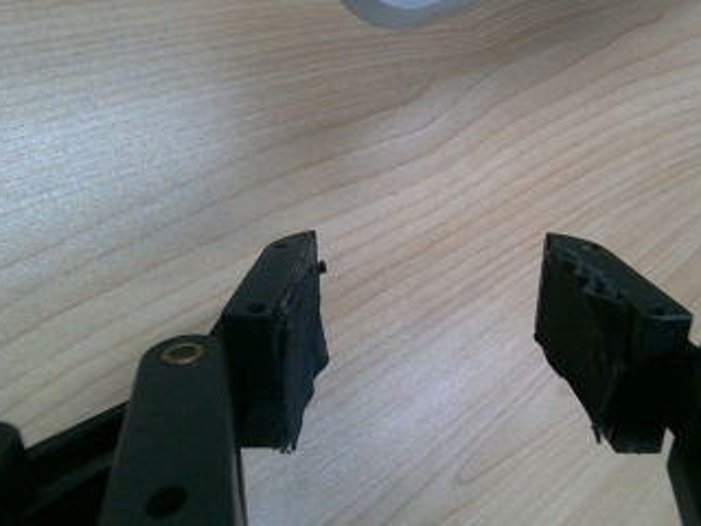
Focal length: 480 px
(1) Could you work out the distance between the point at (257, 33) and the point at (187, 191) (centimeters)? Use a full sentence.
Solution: The actual distance between the point at (257, 33) and the point at (187, 191) is close to 5.2 cm.
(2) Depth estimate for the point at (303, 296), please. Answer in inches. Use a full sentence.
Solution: Relative to the camera, the point at (303, 296) sits at a depth of 3.6 in.
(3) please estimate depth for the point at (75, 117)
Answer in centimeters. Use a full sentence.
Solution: The camera is separated from the point at (75, 117) by 12.3 cm.
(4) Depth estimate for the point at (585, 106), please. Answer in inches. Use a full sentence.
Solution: Measured from the camera, the point at (585, 106) is 7.9 in away.
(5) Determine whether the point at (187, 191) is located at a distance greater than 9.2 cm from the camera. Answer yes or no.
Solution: yes
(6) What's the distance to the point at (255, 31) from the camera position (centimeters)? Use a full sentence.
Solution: Along the camera's viewing axis, the point at (255, 31) is 14.2 cm out.
